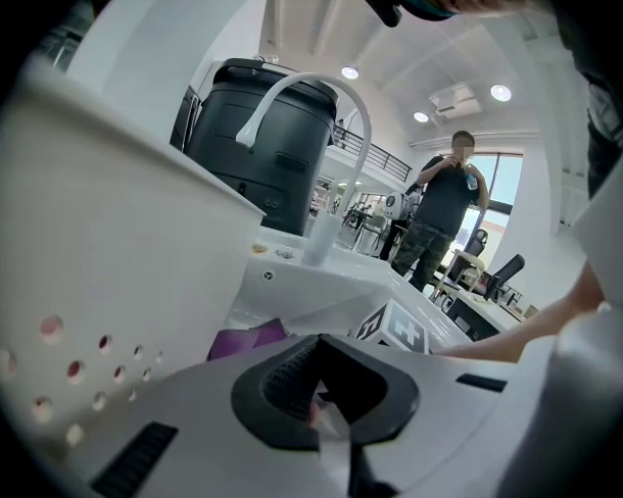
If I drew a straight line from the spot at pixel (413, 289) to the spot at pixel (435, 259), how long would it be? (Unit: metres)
The distance separating the spot at pixel (413, 289) and the spot at pixel (435, 259) is roughly 0.875 metres.
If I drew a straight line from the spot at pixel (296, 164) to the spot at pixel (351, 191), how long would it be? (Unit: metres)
The distance separating the spot at pixel (296, 164) and the spot at pixel (351, 191) is roughly 0.336 metres.
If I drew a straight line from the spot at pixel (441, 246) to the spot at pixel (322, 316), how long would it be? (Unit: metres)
The distance separating the spot at pixel (441, 246) and the spot at pixel (322, 316) is roughly 1.067 metres.
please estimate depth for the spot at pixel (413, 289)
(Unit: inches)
Seen from the camera, the spot at pixel (413, 289) lies at a depth of 13.2 inches.
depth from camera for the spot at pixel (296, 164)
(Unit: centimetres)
The z-distance from the camera to the spot at pixel (296, 164) is 52.7 centimetres.
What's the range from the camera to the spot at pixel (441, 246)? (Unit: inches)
The spot at pixel (441, 246) is at a depth of 35.1 inches.
